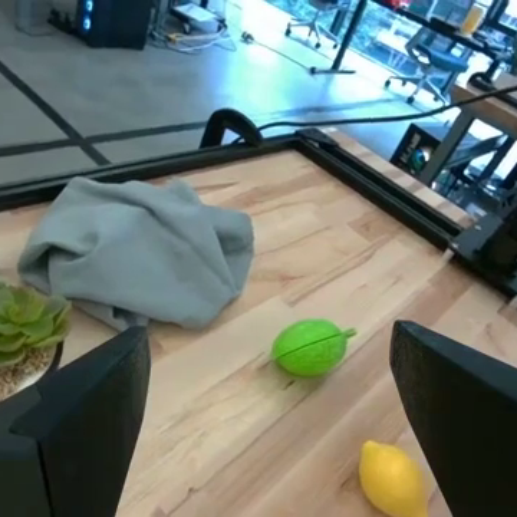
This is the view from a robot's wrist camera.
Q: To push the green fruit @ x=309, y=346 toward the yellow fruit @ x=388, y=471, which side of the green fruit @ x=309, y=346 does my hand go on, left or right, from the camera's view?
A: left
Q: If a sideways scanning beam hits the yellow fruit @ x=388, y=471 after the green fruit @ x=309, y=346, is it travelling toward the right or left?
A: right
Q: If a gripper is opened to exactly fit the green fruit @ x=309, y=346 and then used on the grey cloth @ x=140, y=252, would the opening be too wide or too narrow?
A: too narrow
